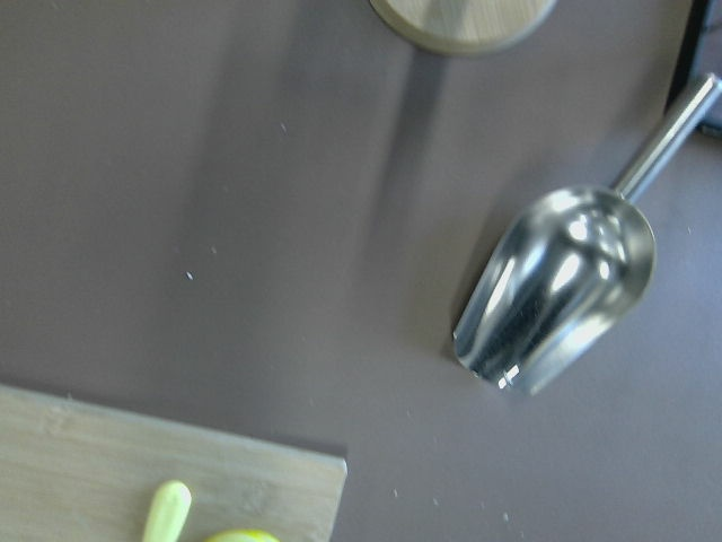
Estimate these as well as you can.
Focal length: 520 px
How far off is the surface at (498, 402) from whoever took this picture (centimeters)? 36.6 centimetres
how far away is the surface at (584, 286) from the camera in this shot
[centimeters] 34.3 centimetres
What's the 3D distance the surface at (86, 110) to the steel scoop located at (558, 288) (centimeters)? 33.3 centimetres
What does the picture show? A shiny metal scoop lies on a speckled dark surface, with a wooden board holding partly visible yellow-green items at the lower left and a round wooden piece at the top.
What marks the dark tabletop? The dark surface is dotted with small, scattered pale specks.
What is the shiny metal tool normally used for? Scooping dry goods or ice
